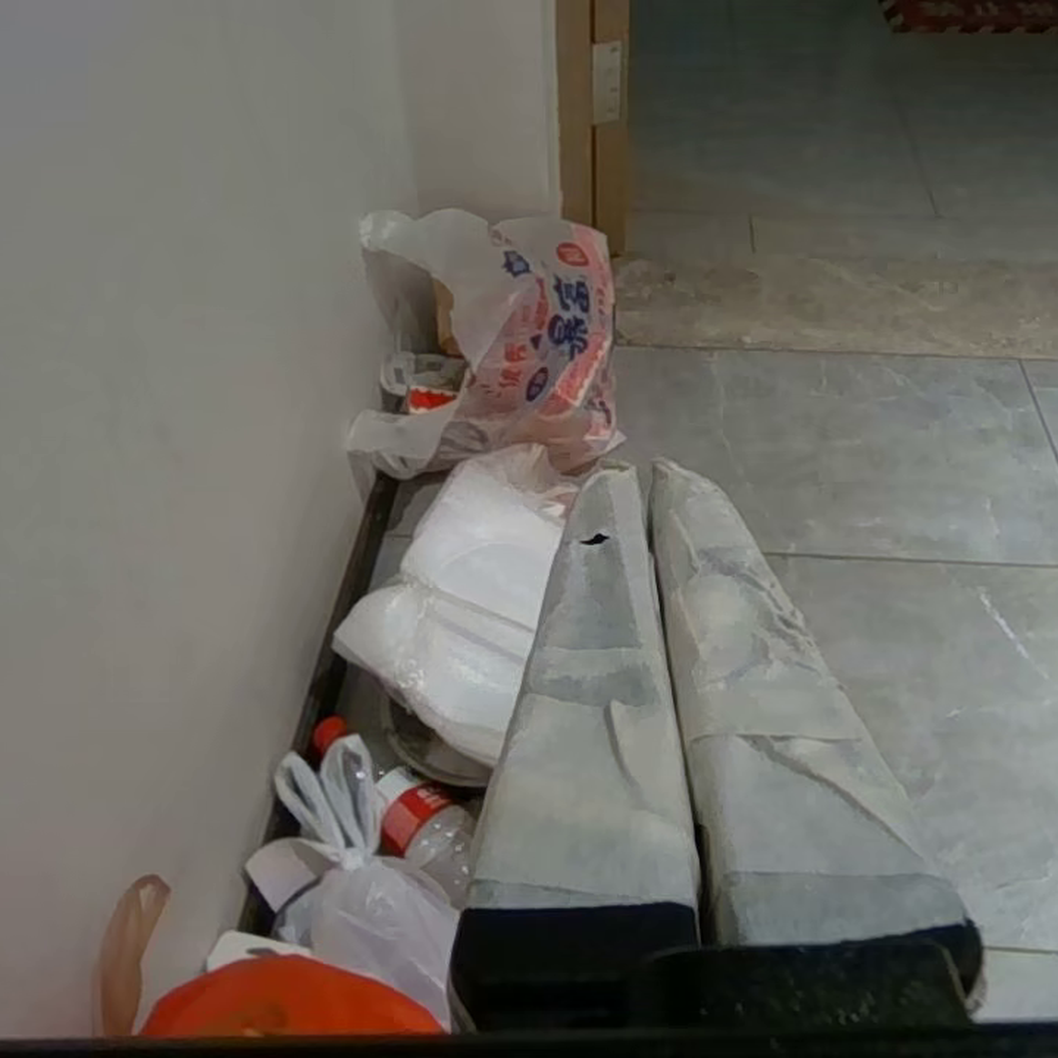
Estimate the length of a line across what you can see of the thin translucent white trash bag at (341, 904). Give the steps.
Physical span: about 10.8 cm
Edge pixels: (279, 939), (412, 866)
Span in the image = sqrt((412 - 279)^2 + (939 - 866)^2) = 152 px
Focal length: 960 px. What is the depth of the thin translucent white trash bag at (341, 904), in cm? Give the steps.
Distance = focal length * physical span / span in the image = 960 * 10.8 / 152 = 68.2 cm
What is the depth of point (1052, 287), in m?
1.349
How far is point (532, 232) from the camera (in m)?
1.069
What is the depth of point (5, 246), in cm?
43.1
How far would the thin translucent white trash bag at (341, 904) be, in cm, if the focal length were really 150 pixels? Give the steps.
Distance = focal length * physical span / span in the image = 150 * 10.8 / 152 = 10.7 cm
